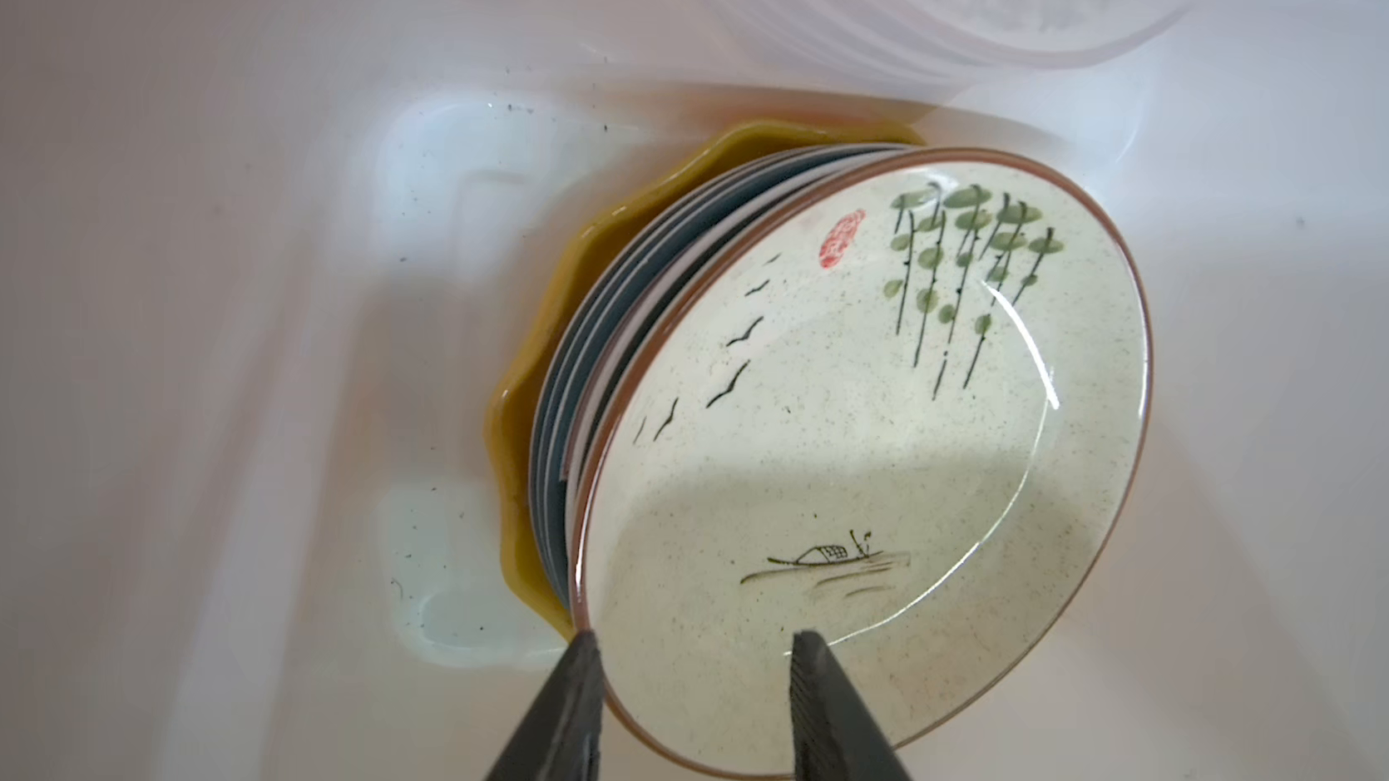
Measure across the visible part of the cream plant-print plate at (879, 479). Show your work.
Physical span ≈ 17.1 cm
Edge pixels: (649, 742), (1073, 185)
Span in the image = √((1073 - 649)² + (742 - 185)²) = 700 px
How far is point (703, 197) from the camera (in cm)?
13.3
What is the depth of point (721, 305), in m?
0.13
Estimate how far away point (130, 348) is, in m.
0.14
